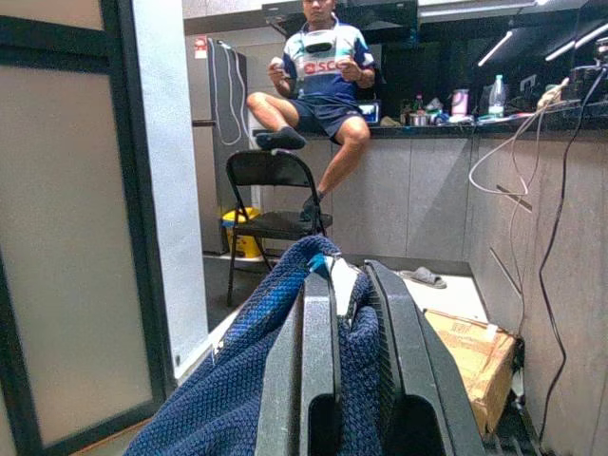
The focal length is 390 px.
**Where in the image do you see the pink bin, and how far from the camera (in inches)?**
This image doesn't seem to have a pink bin in it.

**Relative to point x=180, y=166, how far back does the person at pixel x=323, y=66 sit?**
30.8 in

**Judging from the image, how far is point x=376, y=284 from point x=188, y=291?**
45.5 in

